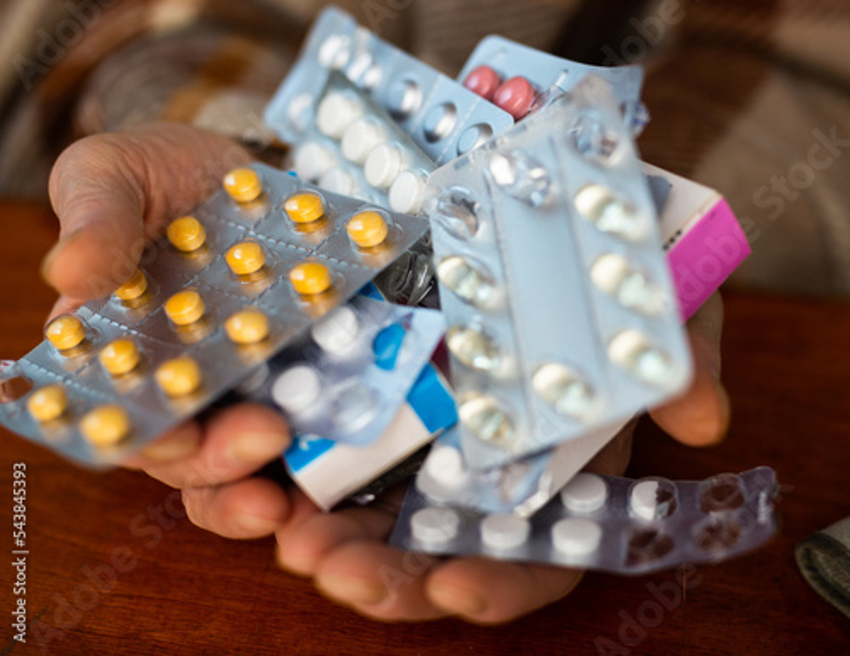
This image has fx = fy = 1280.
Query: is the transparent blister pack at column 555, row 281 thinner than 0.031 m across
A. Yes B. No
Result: B
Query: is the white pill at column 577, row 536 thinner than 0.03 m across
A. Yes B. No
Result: A
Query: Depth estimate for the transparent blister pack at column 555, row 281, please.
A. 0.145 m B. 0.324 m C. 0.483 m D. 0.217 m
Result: B
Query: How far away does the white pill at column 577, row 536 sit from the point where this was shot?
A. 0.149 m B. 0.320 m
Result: B
